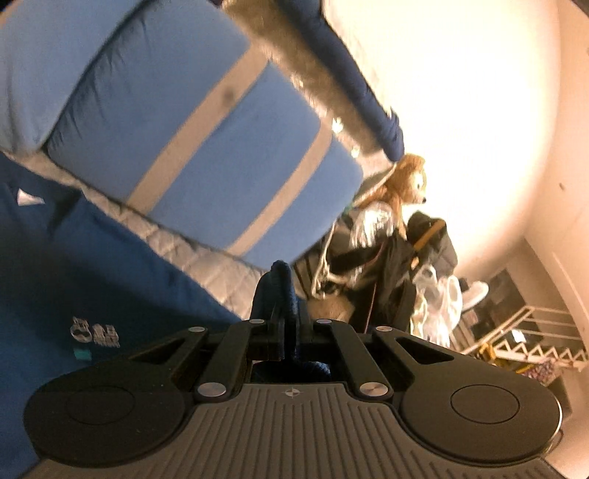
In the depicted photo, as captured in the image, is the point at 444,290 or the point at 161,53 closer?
the point at 161,53

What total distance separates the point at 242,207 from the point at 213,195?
0.199 feet

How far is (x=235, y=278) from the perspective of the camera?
0.488 metres

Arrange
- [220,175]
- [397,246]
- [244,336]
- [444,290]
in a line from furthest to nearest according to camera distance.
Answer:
[444,290] → [397,246] → [220,175] → [244,336]

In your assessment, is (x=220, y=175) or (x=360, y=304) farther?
(x=360, y=304)

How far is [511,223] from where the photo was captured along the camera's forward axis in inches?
80.09

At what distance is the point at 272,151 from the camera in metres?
0.415

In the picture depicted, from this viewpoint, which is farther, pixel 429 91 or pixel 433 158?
pixel 433 158

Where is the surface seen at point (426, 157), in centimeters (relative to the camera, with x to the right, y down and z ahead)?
(57.9, -37.5, 103.4)

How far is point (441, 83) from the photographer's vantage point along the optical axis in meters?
0.738

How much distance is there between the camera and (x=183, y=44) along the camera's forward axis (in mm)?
251

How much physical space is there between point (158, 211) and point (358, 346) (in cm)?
37.8

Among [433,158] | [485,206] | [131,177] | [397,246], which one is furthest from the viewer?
[485,206]

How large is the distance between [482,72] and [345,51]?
813 millimetres

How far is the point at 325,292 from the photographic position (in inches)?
25.15

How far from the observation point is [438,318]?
2.701 ft

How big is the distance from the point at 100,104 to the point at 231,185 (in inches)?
9.30

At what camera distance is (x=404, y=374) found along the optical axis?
2.57 inches

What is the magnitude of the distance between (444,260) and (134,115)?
44.58 inches

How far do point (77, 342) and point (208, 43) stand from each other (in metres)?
0.382

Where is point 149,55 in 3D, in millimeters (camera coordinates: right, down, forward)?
(-176, -231, 235)

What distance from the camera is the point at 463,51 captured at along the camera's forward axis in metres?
0.632

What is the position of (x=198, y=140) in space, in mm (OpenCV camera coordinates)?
(-131, -143, 338)
